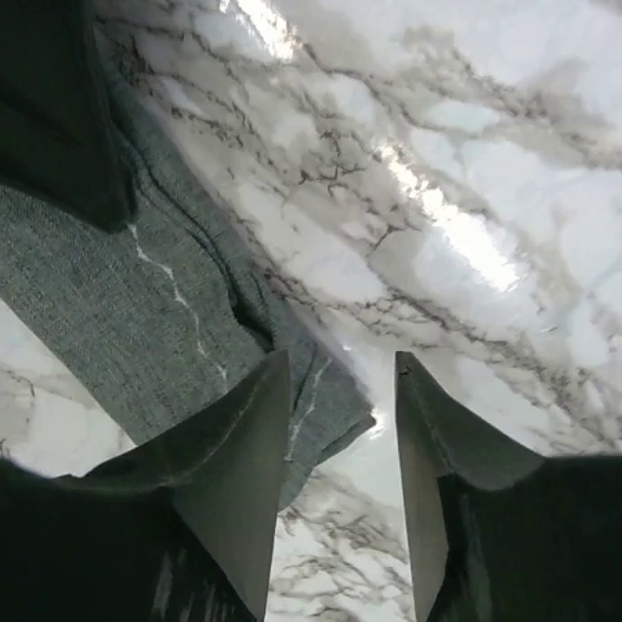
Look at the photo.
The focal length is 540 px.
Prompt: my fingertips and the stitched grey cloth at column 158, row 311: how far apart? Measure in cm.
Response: approximately 9.9 centimeters

